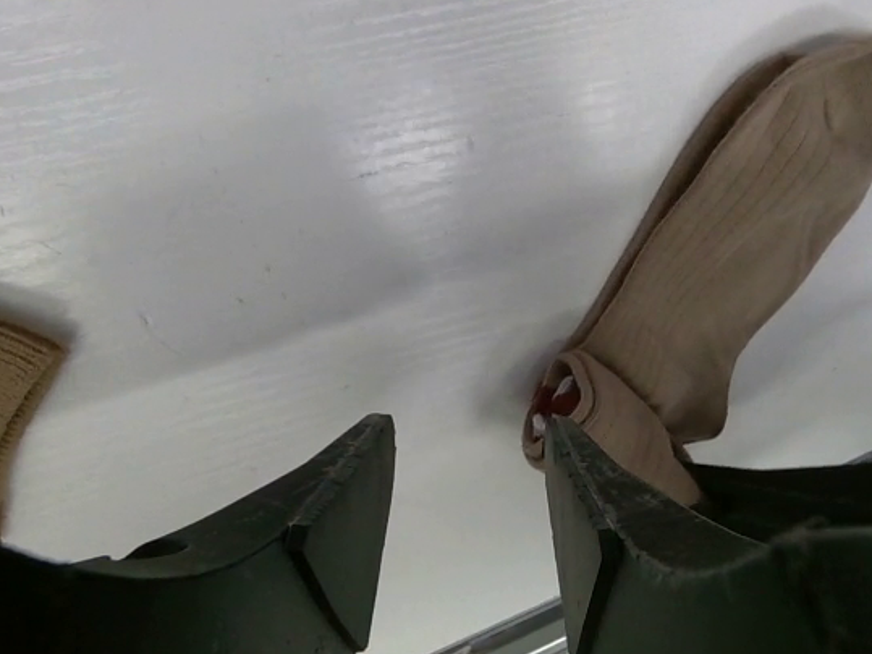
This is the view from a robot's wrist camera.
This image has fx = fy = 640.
Camera view: the taupe-brown ribbed fabric sock at <785, 154> left or right of the gripper? Answer: From what I can see, right.
what is distance of the taupe-brown ribbed fabric sock at <785, 154> to the camera Answer: About 20.0cm from the camera.
